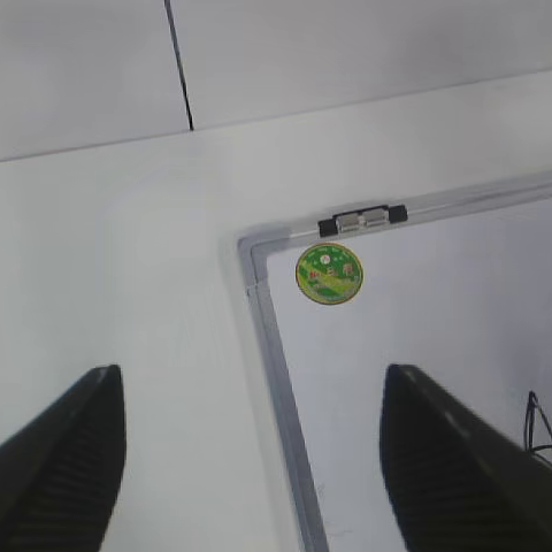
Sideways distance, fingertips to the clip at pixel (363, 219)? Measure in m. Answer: About 0.096 meters to the right.
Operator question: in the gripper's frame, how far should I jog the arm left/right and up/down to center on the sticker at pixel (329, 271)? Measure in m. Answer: The gripper should go 0.065 meters to the right and 0.101 meters down.
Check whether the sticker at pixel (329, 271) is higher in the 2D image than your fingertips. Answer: Yes.
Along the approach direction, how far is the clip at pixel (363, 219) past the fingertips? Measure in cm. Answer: The clip at pixel (363, 219) is 34.8 centimeters ahead.
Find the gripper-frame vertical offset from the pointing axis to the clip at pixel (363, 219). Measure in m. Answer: The TCP, moving up or down in the gripper frame to center on the clip at pixel (363, 219), needs to go 0.066 meters down.
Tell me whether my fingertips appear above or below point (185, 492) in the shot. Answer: The fingertips appear above point (185, 492) in the shot.
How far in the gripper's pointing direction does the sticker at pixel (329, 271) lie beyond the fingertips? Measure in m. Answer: Close to 0.319 meters.
